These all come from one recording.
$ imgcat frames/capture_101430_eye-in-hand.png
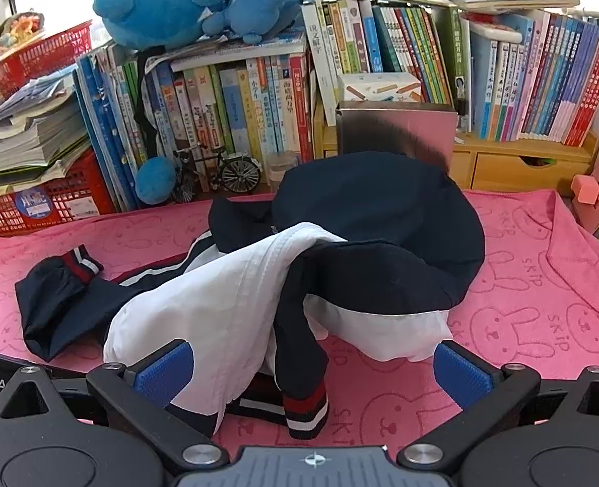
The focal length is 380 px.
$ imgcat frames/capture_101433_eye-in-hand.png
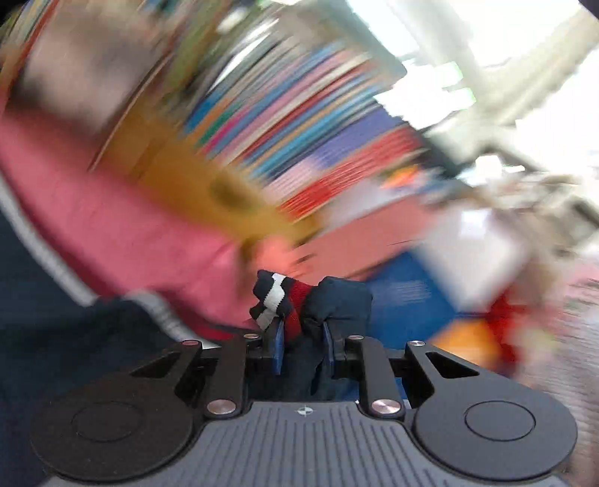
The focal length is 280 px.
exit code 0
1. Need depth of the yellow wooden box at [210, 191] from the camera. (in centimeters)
31.6cm
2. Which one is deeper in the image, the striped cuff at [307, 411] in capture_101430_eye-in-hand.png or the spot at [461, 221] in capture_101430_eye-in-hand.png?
the spot at [461, 221] in capture_101430_eye-in-hand.png
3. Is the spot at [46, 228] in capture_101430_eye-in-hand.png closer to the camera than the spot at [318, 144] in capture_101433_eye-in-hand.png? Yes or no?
no
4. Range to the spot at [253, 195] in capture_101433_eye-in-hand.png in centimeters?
35.1cm
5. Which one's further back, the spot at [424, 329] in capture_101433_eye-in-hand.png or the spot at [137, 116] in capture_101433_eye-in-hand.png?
the spot at [137, 116] in capture_101433_eye-in-hand.png
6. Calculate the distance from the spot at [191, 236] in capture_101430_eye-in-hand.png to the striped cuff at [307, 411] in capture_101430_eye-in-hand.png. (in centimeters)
34.6cm
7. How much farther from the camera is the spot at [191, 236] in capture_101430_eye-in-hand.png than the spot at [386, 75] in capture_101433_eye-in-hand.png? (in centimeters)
21.8cm
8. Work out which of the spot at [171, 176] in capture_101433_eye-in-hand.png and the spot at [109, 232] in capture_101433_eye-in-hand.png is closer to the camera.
the spot at [109, 232] in capture_101433_eye-in-hand.png
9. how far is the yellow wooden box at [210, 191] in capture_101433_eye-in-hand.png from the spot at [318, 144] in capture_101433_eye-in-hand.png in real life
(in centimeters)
15.8cm
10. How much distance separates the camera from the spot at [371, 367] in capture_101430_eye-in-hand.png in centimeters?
36.4cm
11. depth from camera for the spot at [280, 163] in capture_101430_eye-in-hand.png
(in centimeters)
57.7cm
